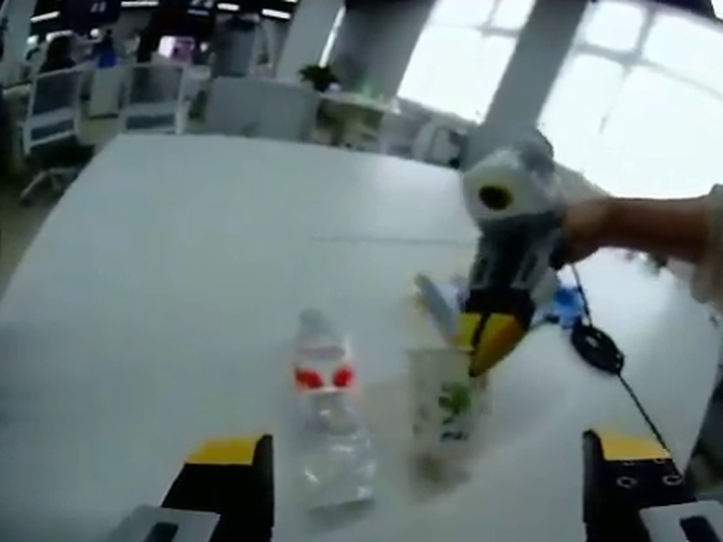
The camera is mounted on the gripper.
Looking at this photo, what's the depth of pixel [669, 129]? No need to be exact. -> I'd estimate 1.6 meters.
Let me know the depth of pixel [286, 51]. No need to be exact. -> Close to 4.7 meters.
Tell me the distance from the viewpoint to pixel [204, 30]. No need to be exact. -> Estimated at 2.4 meters.
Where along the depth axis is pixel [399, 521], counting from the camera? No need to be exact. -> It's 0.2 meters away.
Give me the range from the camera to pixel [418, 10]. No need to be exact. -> Approximately 3.8 meters.
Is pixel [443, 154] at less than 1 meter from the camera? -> No.
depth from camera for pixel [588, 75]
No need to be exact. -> Its depth is about 2.1 meters.
